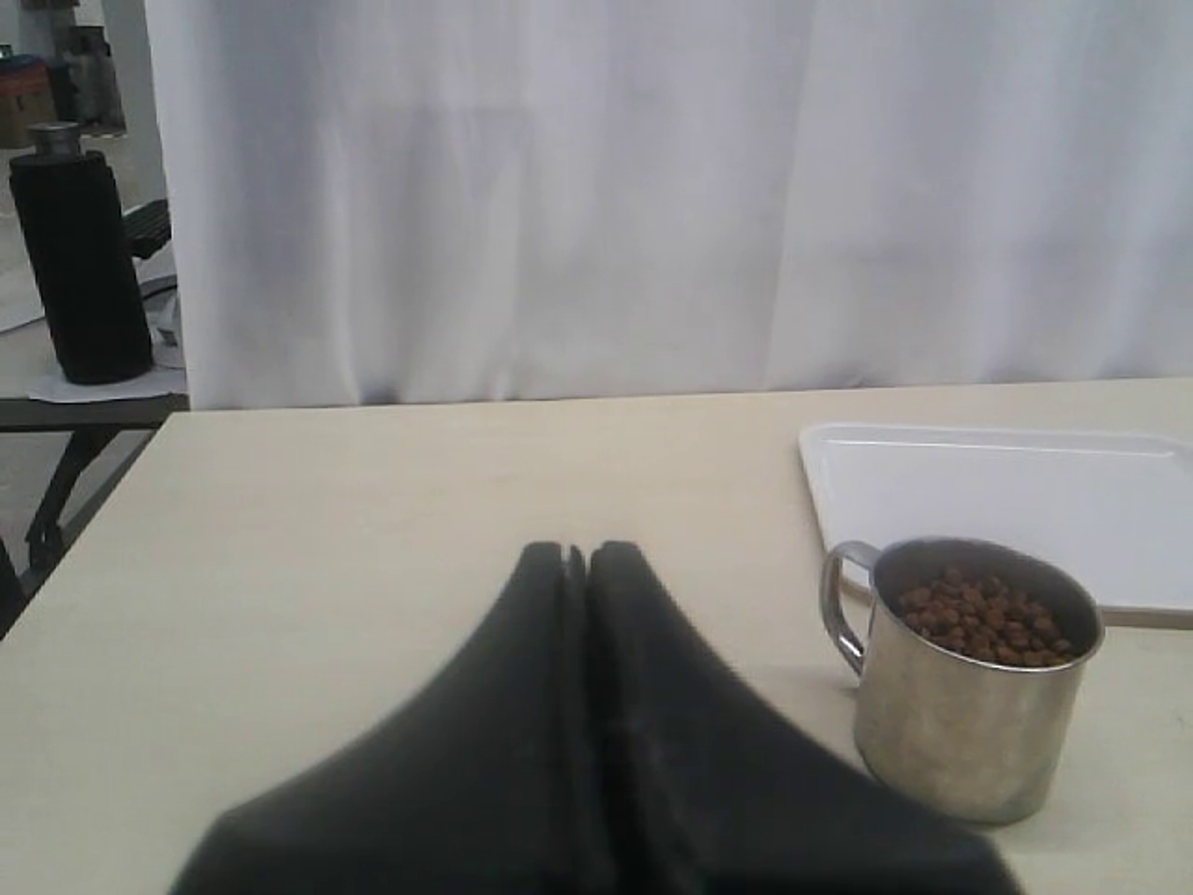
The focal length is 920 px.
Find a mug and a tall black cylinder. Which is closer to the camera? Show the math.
Mug: pixel (959, 731), depth ≈ 33.3 cm
Tall black cylinder: pixel (64, 185), depth ≈ 68.8 cm
Depths: 33.3 < 68.8
Closer to the camera: mug
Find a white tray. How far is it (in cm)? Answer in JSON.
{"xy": [1091, 502], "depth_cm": 56.7}
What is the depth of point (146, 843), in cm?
34.3
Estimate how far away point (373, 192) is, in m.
0.63
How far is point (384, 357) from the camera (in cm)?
68.3
